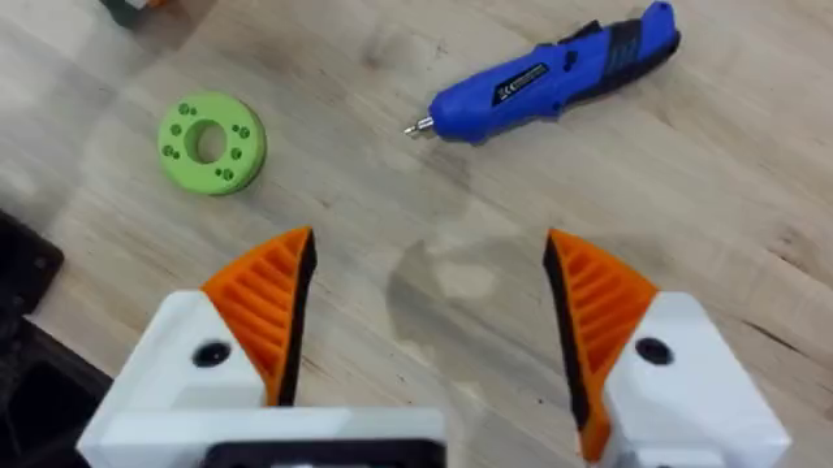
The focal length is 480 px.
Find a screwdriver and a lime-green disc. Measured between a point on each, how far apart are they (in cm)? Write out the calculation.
Screwdriver: pixel (577, 69), depth ≈ 36.8 cm
Lime-green disc: pixel (218, 177), depth ≈ 41.1 cm
Gap across the image ≈ 30.7 cm
Depth gap = 41.1 − 36.8 = 4.3 cm
Distance = √(gap across the image² + depth gap²) = √(30.7² + 4.3²) = 31.0 cm
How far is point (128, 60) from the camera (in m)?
0.437
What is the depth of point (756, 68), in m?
0.396
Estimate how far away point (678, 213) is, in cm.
40.0
